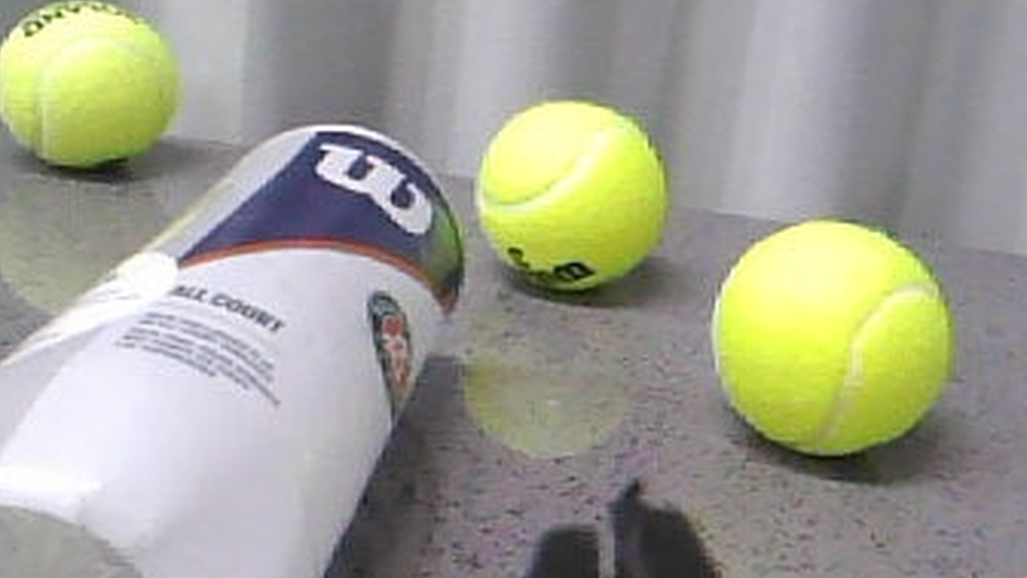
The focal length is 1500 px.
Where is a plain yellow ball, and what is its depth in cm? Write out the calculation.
Location: (832, 322)
Edge pixels: (713, 337), (952, 337)
Size in pixels = 952 - 713 = 239 px
Actual size: about 6.6 cm
Depth = focal length * actual size / size in pixels = 1500 * 6.6 / 239 = 41.4 cm
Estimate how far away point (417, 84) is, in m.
0.681
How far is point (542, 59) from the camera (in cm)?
65.7
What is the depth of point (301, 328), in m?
0.302
